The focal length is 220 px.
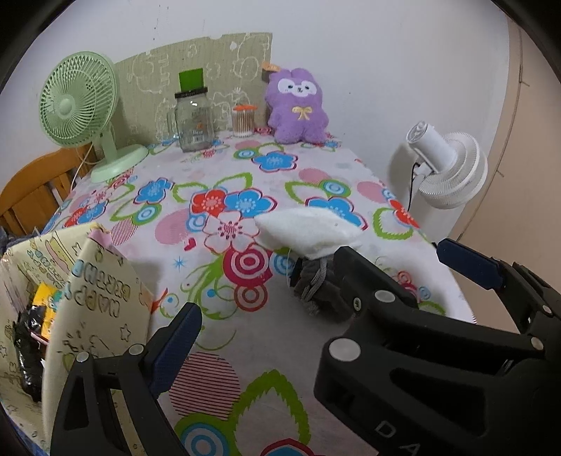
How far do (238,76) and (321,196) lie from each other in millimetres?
420

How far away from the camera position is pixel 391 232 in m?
0.251

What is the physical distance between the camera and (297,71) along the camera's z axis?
0.413 meters

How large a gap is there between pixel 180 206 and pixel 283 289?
0.192m

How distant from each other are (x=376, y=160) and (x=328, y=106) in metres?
0.273

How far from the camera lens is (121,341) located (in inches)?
4.16

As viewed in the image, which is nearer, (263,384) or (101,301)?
(101,301)

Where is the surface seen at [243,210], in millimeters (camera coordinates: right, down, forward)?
(-49, -44, 271)

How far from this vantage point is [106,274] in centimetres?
10.7

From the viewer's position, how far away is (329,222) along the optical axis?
200mm

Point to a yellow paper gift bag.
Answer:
[84,291]

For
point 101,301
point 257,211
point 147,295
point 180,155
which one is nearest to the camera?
point 101,301

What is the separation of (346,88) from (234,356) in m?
0.665

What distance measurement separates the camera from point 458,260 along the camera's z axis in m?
0.114

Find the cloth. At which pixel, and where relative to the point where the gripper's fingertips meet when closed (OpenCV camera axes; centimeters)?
(309, 233), offset (2.2, -4.4, 4.4)

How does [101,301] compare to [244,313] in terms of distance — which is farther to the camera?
[244,313]

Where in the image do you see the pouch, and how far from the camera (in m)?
(317, 286), 0.158 m

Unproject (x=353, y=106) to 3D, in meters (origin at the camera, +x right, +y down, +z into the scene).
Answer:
(0.212, -0.413, 0.523)

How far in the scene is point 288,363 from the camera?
0.147 m

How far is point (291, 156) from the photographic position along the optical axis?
0.391 m
